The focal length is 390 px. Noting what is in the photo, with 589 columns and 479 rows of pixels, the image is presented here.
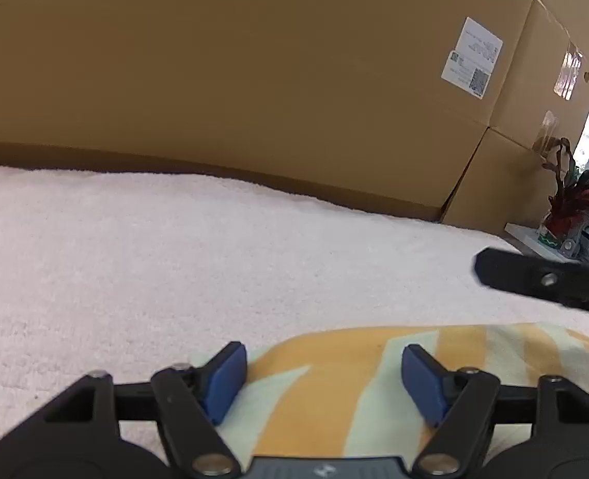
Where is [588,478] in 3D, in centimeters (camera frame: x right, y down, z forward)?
(5.0, 4.1, 4.2)

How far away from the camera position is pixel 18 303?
16.6cm

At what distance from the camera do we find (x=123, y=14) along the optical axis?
11.31 inches

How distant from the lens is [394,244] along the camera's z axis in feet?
1.261

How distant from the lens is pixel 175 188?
1.109 ft

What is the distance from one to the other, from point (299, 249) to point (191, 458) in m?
0.257

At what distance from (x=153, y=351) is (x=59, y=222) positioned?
0.144 metres

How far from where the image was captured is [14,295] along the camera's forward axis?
17.1 centimetres

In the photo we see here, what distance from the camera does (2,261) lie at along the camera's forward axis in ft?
0.623

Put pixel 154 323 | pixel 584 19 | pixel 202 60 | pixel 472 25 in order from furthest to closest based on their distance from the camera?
pixel 584 19
pixel 472 25
pixel 202 60
pixel 154 323

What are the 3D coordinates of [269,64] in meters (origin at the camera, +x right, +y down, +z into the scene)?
(-0.027, -0.172, 0.353)

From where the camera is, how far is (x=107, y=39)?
0.294 m

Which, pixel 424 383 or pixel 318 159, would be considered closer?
pixel 424 383

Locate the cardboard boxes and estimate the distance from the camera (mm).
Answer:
(239, 44), 335 mm

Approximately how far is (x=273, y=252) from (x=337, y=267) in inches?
2.06

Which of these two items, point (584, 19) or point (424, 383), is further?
point (584, 19)

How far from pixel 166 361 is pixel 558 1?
25.94 inches

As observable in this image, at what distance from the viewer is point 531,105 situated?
0.479 metres
